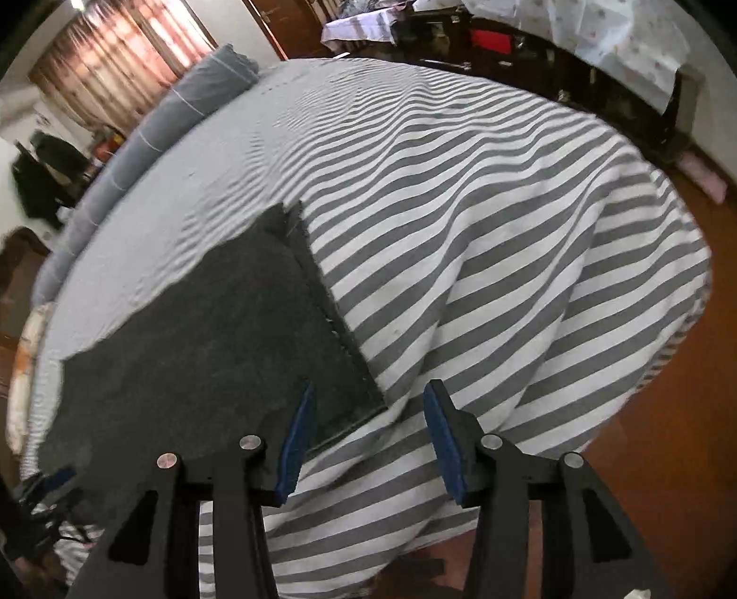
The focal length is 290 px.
Report the depth value at point (160,285).
A. 0.274 metres B. 1.176 metres C. 2.436 metres D. 0.568 metres
-> A. 0.274 metres
Is point (584,400) more in the foreground than point (444,251)?
A. Yes B. No
-> A. Yes
which of point (185,421) and point (519,363) does the camera see from farther away
A. point (185,421) B. point (519,363)
-> A. point (185,421)
Where along the depth axis is point (410,495), counting from the camera?
A. 0.111 metres B. 0.055 metres
-> A. 0.111 metres
Point (372,455) is how far from the camera?
A. 0.127 metres B. 0.066 metres
-> A. 0.127 metres
Measure the straight-line distance from point (444,251) to point (160,285).
A. 0.195 metres B. 0.480 metres C. 0.306 metres D. 0.124 metres
-> C. 0.306 metres
Measure point (185,421) to point (372,455), straight line.
A. 0.056 metres B. 0.091 metres C. 0.246 metres D. 0.150 metres
-> D. 0.150 metres
